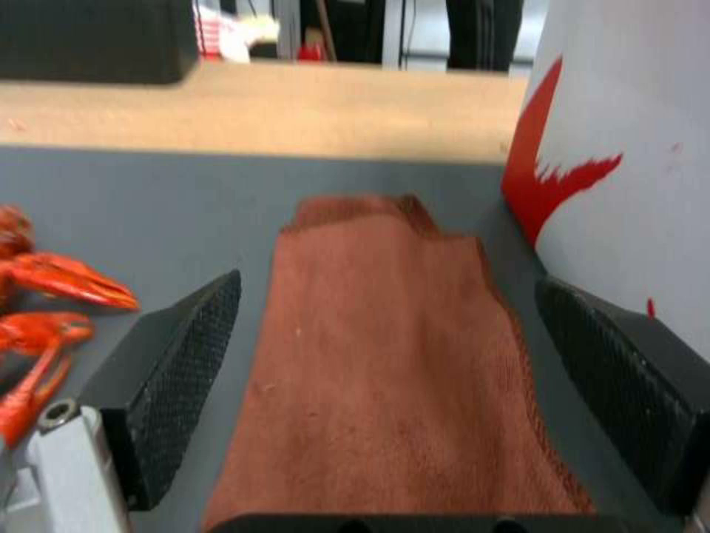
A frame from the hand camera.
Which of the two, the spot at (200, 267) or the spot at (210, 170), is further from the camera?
the spot at (210, 170)
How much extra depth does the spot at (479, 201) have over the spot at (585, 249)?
~11.0 cm
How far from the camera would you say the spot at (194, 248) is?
~25.5 cm
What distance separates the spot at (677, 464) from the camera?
~7.2 cm
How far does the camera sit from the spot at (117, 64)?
~45.9 cm
